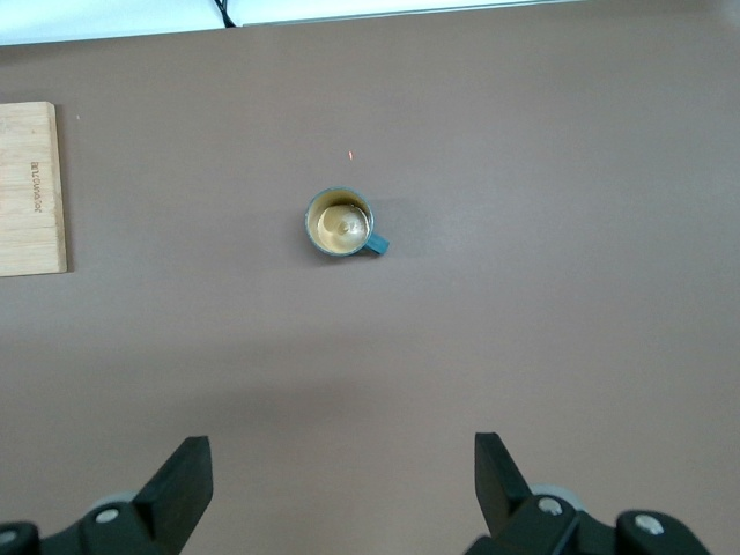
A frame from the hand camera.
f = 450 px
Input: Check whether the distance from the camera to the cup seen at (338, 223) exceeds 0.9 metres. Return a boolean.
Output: false
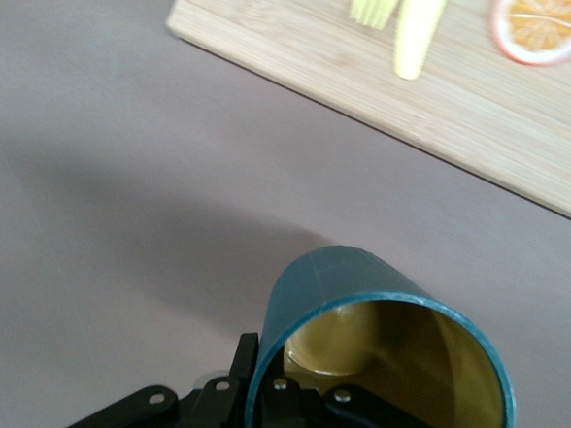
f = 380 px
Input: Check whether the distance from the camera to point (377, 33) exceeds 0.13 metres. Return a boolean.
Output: true
